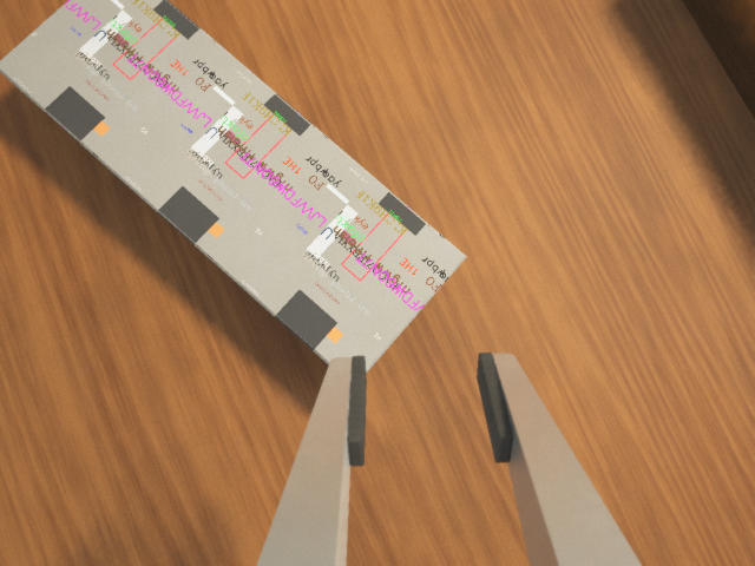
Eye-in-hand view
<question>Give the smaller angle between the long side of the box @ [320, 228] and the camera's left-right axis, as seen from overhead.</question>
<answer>41 deg</answer>
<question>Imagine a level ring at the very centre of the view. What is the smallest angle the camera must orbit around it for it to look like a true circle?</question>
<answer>9 deg</answer>
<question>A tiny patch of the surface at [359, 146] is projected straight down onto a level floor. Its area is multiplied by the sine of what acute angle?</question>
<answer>90 deg</answer>
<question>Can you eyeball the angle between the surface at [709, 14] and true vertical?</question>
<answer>0 deg</answer>
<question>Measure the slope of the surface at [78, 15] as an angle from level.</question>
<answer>0 deg</answer>
